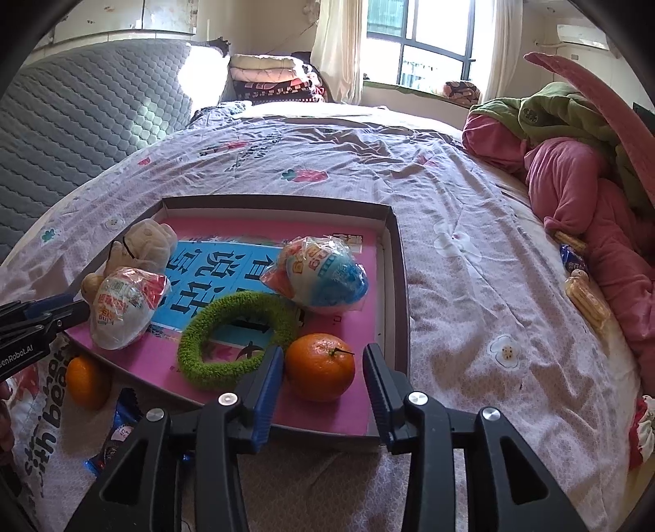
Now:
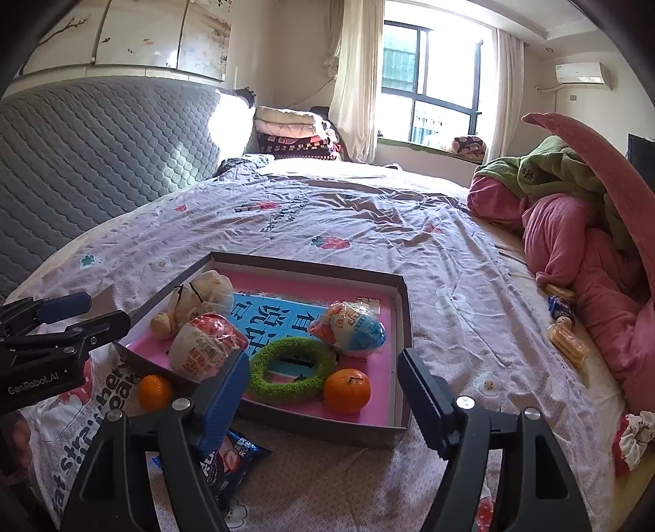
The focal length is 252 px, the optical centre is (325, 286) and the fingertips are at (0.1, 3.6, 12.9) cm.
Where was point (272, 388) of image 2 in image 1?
[207, 371]
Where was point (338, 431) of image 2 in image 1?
[291, 438]
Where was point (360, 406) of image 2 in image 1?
[337, 392]
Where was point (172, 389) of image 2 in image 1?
[99, 373]
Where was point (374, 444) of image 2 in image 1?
[349, 449]
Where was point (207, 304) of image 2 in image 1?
[138, 262]
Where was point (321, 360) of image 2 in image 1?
[278, 323]
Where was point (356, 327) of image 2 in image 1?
[322, 271]
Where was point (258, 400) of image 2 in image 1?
[190, 386]
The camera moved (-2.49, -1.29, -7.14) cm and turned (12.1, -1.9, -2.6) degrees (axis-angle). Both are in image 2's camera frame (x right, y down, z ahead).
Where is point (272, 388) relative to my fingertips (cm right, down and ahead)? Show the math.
Same point in image 1: (207, 371)
Lens distortion: too large to triangulate
Estimated depth ≈ 18.4 cm
Right of the camera ≈ -4.1 cm
Down from the camera ≈ 8.0 cm
From the fingertips = (right, down, depth) − fingertips = (-4.1, 8.0, 18.4) − (0.1, 3.6, 12.9) = (-4.2, 4.4, 5.5) cm
Would the fingertips close on that exact spot? no
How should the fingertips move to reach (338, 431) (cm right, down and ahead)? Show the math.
Same point in image 1: (291, 438)
Lens distortion: large, but it mostly cancels out here
Without the rotation = (291, 438) rotated by (-12.1, 1.9, 2.6) degrees = (285, 520)
Shift in y = 520 − 431 = 89 px
Pixels from centre = 520 − 286 = 234 px
Depth = (focal length × move down − pixels from centre × move ahead) / shift = (252 × (-1.29) − 234 × (-7.14)) / 89 = (-325.08 − (-1670.76)) / 89 = 1345.68 / 89 = 15.1 cm
Right of the camera ≈ 0.9 cm
Down from the camera ≈ 9.8 cm
From the fingertips = (right, down, depth) − fingertips = (0.9, 9.8, 15.1) − (0.1, 3.6, 12.9) = (0.8, 6.2, 2.2) cm
Would the fingertips close on that exact spot? no
